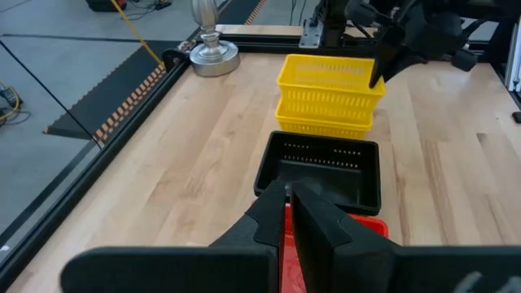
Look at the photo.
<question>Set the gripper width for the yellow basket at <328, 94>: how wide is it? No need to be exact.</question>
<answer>0.15 metres</answer>
